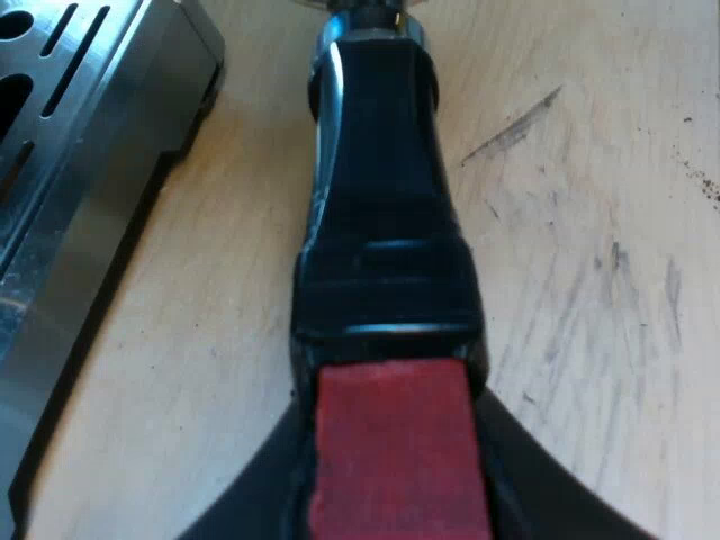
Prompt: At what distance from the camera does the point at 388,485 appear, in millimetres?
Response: 79mm

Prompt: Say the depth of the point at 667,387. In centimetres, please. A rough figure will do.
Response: 26cm

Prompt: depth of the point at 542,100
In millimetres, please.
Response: 339mm

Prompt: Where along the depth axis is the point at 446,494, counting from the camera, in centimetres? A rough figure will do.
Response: 8cm

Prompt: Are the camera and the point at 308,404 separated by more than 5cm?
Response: yes

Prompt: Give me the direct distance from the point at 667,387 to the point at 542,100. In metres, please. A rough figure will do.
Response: 0.15m

